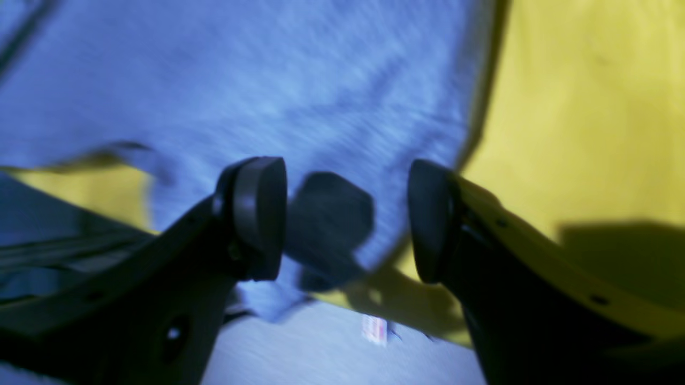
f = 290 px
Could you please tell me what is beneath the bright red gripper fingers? The fingers are black, not red; blue fabric is beneath them.
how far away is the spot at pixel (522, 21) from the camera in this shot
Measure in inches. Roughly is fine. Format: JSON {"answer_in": 4}
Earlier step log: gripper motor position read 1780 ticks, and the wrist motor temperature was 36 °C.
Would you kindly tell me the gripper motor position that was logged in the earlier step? 1780 ticks
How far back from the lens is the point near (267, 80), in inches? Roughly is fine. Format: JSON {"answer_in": 6}
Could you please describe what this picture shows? Two dark gripper fingers are positioned over a crumpled blue cloth lying on a yellow surface, with a grey area along the bottom.
